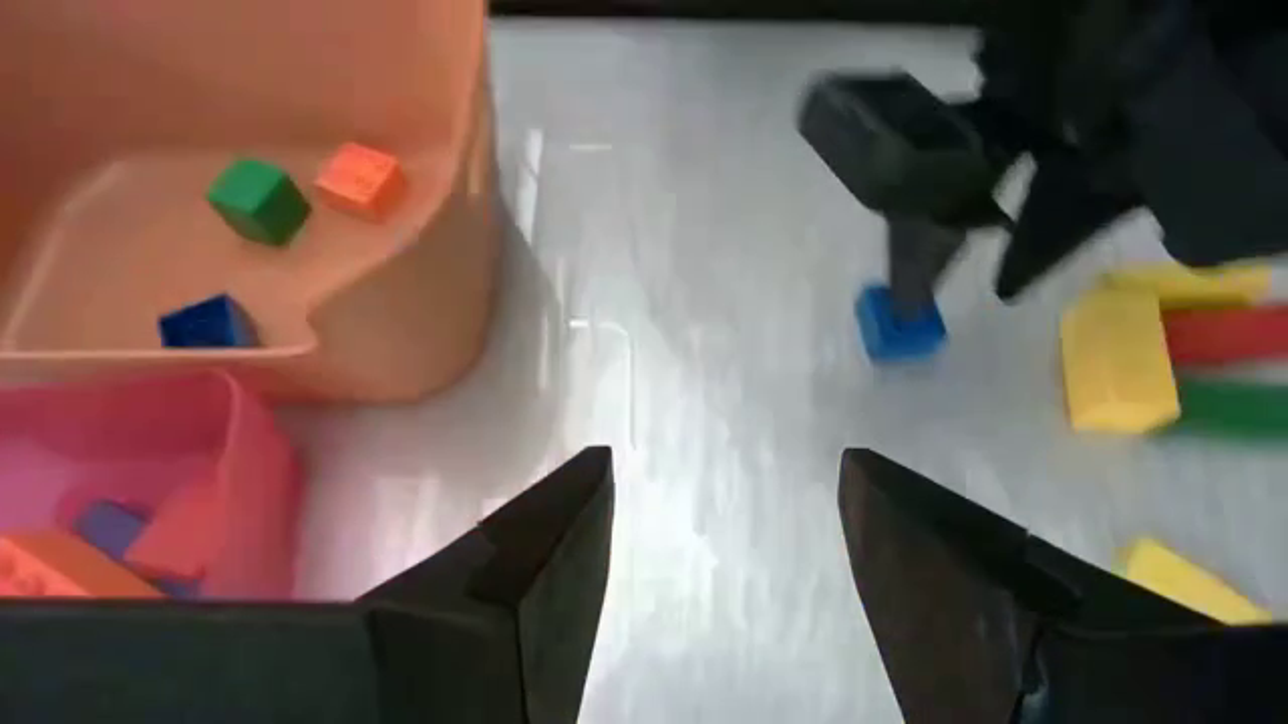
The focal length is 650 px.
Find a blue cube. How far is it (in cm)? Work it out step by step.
Location: (896, 338)
Edge pixels: (858, 323), (942, 323)
Apparent size = 942 − 858 = 84 px
Physical size ≈ 3.7 cm
Distance = focal length × physical size ÷ apparent size = 650 × 3.7 ÷ 84 = 28.6 cm
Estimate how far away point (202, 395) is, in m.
0.248
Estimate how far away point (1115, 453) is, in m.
0.290
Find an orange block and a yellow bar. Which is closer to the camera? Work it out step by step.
Orange block: at (359, 182), depth ≈ 32.9 cm
Yellow bar: at (1119, 383), depth ≈ 28.0 cm
Comparison: 28.0 < 32.9
Answer: yellow bar
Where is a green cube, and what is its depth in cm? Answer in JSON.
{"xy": [256, 200], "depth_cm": 31.3}
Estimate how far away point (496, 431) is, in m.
0.296
